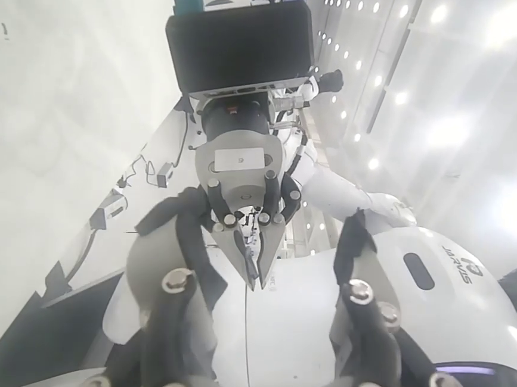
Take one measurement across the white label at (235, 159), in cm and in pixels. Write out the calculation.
Physical size ≈ 3.9 cm
Endpoints: (214, 161), (264, 157)
Size in the image = √((264 - 214)² + (161 - 157)²) = 50 px
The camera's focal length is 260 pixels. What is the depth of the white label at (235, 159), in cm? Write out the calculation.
Distance = focal length × physical size / size in the image = 260 × 3.9 / 50 = 20.3 cm
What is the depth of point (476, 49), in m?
4.19
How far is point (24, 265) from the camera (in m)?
0.26
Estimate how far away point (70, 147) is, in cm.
30.8
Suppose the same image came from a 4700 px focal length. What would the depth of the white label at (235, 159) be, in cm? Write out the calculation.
Distance = focal length × physical size / size in the image = 4700 × 3.9 / 50 = 366.6 cm
